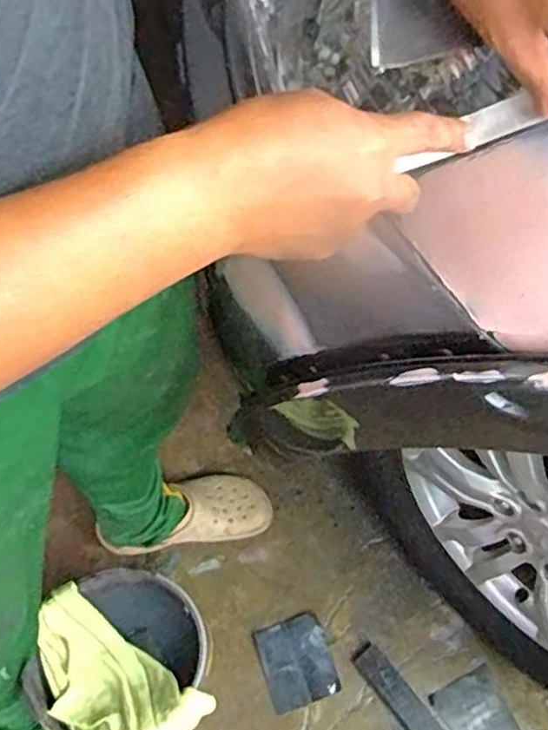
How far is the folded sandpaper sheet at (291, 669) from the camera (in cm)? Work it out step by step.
Endpoints: (280, 621), (310, 704)
True size ≈ 14.9 cm
Apparent size = √((310 − 280)² + (704 − 621)²) = 88 px
Focal length ≈ 690 px
Depth = focal length × true size / apparent size = 690 × 14.9 / 88 = 116.8 cm
